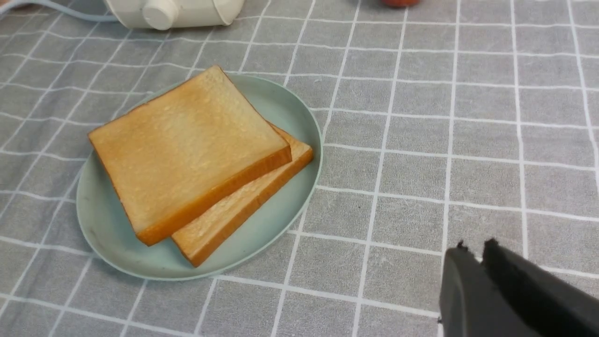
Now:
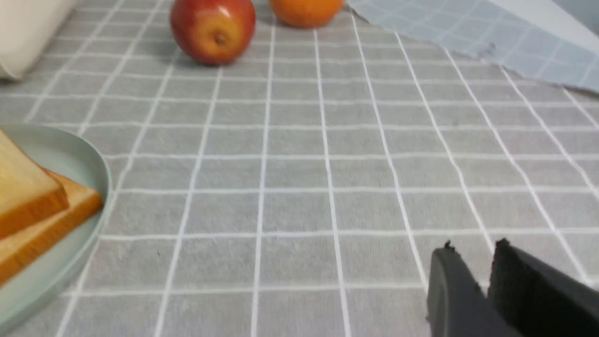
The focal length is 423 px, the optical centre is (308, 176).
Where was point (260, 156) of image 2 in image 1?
[447, 118]
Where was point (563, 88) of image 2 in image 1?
out of view
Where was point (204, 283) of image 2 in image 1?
[398, 240]
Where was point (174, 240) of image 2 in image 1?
[371, 197]
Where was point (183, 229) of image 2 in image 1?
[378, 187]
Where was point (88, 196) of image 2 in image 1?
[305, 151]
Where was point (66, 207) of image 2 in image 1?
[290, 160]
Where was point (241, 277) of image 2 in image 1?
[430, 240]
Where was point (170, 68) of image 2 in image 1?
[357, 11]
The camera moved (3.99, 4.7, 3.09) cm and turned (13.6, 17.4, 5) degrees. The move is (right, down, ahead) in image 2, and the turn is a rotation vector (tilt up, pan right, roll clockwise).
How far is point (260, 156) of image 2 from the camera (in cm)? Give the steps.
Same point in image 1: (447, 118)
Lens distortion: small
Corrected for the turn = (447, 118) rotated by (-13.6, -17.4, -5) degrees = (312, 214)
Parallax in y = 214 - 156 = 58 px
Pixels from centre = 214 - 176 = 38 px
Depth = (focal length * move down - pixels from centre * move ahead) / parallax = (423 * 4.7 - 38 * 3.09) / 58 = (1988.1 - 117.42) / 58 = 1870.68 / 58 = 32.3 cm
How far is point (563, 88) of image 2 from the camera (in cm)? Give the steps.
Same point in image 1: out of view, so can't triangulate
Depth by eye: about 41.5 cm
